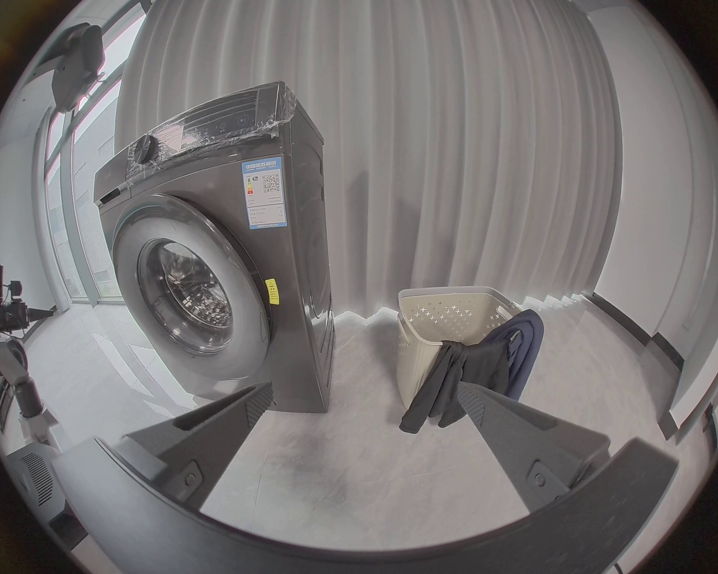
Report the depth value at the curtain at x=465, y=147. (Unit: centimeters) Approx. 67.2 centimeters
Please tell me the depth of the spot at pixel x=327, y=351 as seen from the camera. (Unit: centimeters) Approx. 65.6 centimeters
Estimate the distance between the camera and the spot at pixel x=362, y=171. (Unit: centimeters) Approx. 74.7 centimeters
